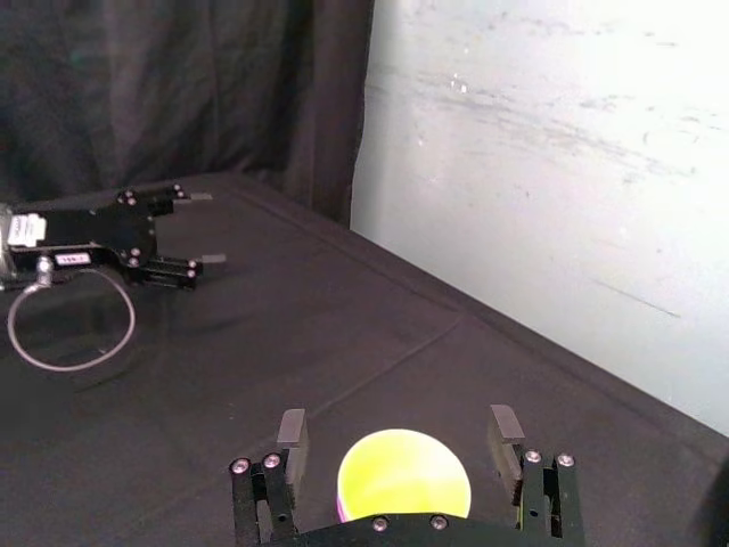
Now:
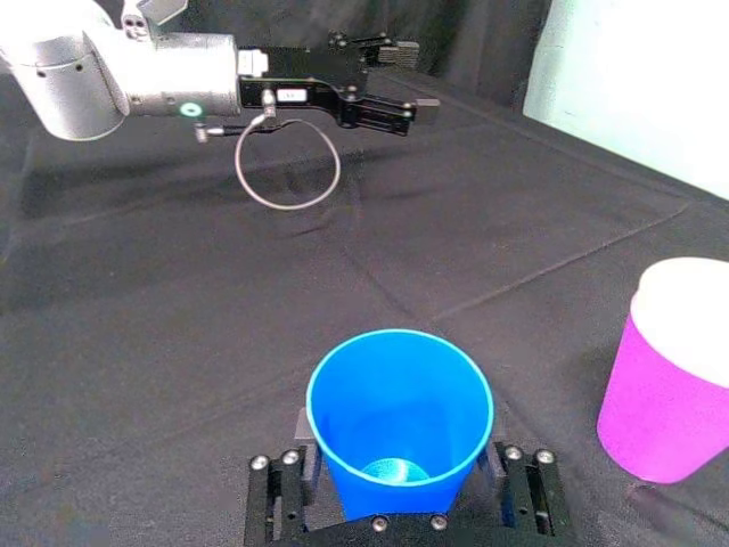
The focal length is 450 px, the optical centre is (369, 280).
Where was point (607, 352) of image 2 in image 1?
hidden
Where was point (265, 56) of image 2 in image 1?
[43, 221]
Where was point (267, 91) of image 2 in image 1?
[43, 258]
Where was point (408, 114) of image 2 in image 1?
[192, 274]
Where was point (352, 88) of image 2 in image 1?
[135, 252]
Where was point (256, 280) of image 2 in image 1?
[35, 451]
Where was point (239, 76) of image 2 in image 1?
[10, 247]
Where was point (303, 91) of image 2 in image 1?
[85, 255]
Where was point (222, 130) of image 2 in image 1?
[3, 287]
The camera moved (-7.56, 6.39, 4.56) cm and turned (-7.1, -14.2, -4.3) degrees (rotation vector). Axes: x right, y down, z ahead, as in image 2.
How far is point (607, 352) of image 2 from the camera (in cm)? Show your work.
In image 1: hidden, so can't triangulate
Estimated depth: about 27.5 cm
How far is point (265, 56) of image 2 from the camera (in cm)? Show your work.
In image 1: (43, 221)
Lens distortion: small
With the camera's turn undone = (43, 221) rotated by (7.1, 14.2, 4.3) degrees = (191, 156)
Shift in y = 156 - 56 = 100 px
Pixels from centre = 156 - 280 = -124 px
Depth = (focal length * move down - pixels from centre * move ahead) / shift = (450 * 6.39 - (-124) * 4.56) / 100 = (2875.5 - (-565.44)) / 100 = 3440.94 / 100 = 34.4 cm
